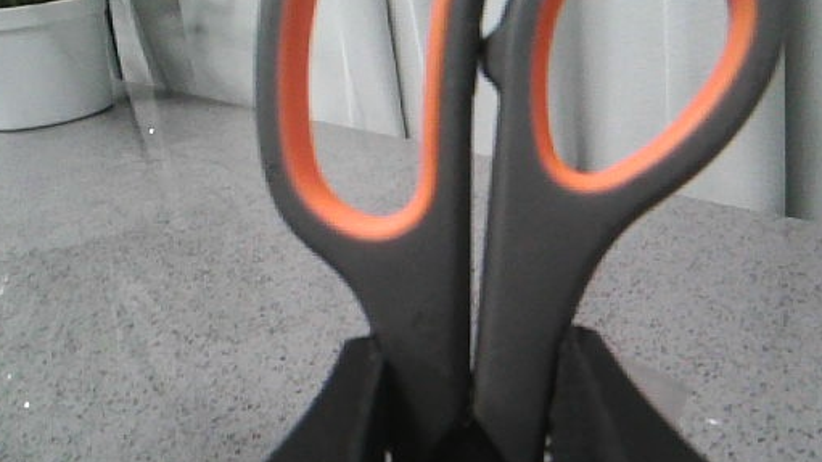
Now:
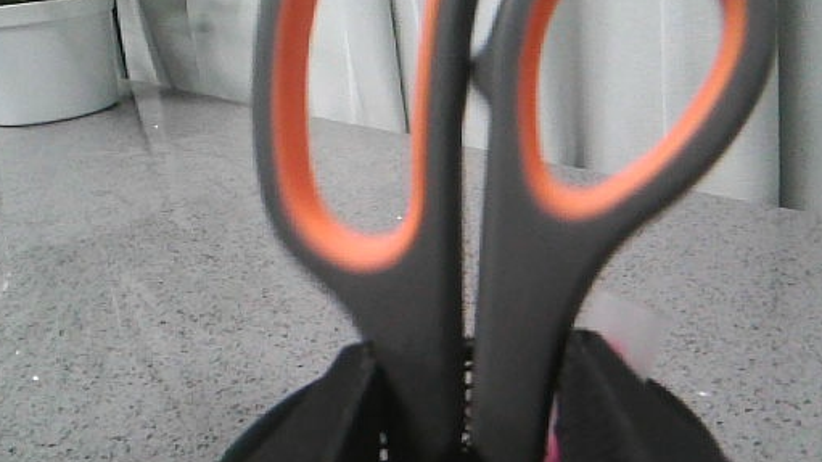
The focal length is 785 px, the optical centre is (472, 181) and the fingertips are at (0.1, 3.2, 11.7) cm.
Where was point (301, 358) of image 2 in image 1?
[299, 383]
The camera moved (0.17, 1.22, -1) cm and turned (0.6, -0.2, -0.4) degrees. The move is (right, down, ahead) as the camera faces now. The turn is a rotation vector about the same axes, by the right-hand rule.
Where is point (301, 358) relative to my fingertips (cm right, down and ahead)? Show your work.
Match in image 1: (299, 383)
Lens distortion: small
Without the rotation = (299, 383) rotated by (-0.6, 0.2, 0.4) degrees = (300, 390)
Disparity in y = 390 − 358 = 32 px
Pixels from centre = 390 − 181 = 209 px
Depth = (focal length × move down − pixels from centre × move ahead) / disparity = (785 × 1.22 − 209 × (-1)) / 32 = (957.7 − (-209)) / 32 = 1166.7 / 32 = 36.5 cm
Right of the camera = (x − centre x) × depth / focal length = (301 − 472) × 36.5 / 785 = -8.0 cm
Down from the camera = (y − centre y) × depth / focal length = (358 − 181) × 36.5 / 785 = 8.2 cm
From the fingertips = (right, down, depth) − fingertips = (-8.0, 8.2, 36.5) − (0.1, 3.2, 11.7) = (-8.1, 5.0, 24.8) cm
Between the fingers? no
